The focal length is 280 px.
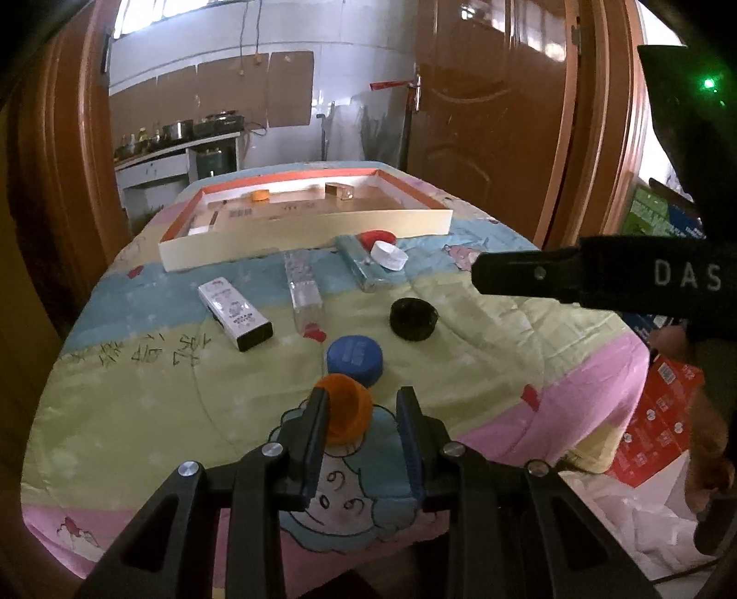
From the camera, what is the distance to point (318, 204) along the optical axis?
344 mm

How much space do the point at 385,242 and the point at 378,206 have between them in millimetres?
131

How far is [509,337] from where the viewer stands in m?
0.177

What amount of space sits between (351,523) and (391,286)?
16.4 cm

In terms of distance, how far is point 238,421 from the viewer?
0.400ft

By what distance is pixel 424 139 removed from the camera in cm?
98.2

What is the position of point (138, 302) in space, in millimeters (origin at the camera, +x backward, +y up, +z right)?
(-182, 17, -191)

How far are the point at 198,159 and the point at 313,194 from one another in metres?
1.611

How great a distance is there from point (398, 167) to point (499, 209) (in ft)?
2.636

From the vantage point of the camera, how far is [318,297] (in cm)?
17.2

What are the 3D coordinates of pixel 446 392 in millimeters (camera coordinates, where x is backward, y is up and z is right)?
(-142, -37, 43)

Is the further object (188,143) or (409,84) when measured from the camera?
(188,143)

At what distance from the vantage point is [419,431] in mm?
89

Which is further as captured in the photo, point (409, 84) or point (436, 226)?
point (409, 84)

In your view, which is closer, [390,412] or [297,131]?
[390,412]

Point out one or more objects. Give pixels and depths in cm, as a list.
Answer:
- blue cap (355,361): 14.1 cm
- shallow tray (304,237): 24.9 cm
- small brown box (339,190): 36.1 cm
- orange cap (347,408): 11.9 cm
- black cap (413,319): 16.8 cm

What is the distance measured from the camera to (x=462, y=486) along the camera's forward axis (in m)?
0.061

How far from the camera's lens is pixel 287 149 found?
5.950 feet
